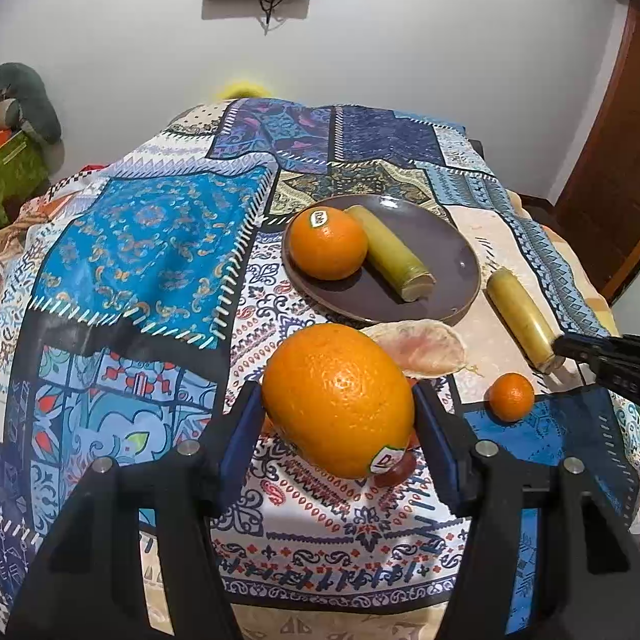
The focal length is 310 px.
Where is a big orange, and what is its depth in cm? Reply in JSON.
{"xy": [337, 397], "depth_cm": 9.4}
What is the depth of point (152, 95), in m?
0.886
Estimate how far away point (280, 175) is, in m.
0.399
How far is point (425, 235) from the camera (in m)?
0.332
